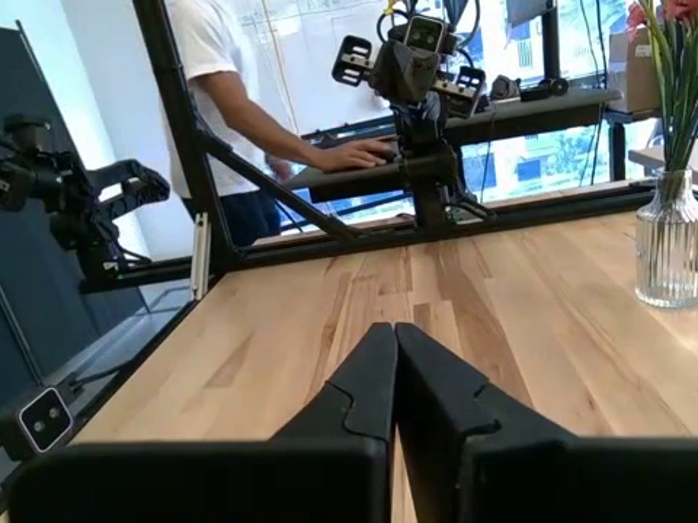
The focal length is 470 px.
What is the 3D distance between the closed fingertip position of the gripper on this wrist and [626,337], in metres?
0.389

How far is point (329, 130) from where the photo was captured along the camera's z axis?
10.391 feet

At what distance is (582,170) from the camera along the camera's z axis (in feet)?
9.046

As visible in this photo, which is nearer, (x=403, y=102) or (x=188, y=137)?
(x=403, y=102)

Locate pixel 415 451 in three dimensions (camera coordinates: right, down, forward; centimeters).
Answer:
(1.2, 3.4, 8.4)

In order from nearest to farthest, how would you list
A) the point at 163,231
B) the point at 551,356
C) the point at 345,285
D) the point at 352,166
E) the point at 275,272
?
the point at 551,356, the point at 345,285, the point at 275,272, the point at 352,166, the point at 163,231

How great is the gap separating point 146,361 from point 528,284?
1.512 feet

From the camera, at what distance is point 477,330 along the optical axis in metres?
0.477

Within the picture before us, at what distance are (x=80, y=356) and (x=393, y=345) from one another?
2964 millimetres

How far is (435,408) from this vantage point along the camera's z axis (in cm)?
7.0

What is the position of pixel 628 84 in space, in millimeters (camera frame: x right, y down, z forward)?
(1311, -827, 2176)

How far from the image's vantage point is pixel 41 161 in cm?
72.4

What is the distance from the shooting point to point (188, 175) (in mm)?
758

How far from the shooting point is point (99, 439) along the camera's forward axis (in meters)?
0.423

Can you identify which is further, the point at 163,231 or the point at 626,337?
the point at 163,231

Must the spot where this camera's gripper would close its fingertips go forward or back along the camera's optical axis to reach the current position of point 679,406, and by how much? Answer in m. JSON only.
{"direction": "forward", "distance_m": 0.217}

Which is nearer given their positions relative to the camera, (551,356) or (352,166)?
(551,356)

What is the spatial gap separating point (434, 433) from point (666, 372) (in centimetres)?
37.8

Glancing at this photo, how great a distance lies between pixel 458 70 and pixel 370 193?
59.4 cm

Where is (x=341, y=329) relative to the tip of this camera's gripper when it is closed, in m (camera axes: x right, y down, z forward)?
(-0.021, 0.058, 0.429)

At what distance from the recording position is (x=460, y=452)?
6.0 centimetres

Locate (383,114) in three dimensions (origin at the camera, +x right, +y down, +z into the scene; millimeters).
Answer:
(230, -988, 3155)

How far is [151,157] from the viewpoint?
352.4 centimetres

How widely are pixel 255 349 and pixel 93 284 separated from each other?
1.617 feet

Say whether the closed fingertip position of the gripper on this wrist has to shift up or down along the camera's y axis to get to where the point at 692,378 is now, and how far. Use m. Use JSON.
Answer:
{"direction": "down", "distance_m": 0.070}

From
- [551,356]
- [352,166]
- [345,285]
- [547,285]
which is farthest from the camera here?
[352,166]

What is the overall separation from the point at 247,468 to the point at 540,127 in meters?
1.140
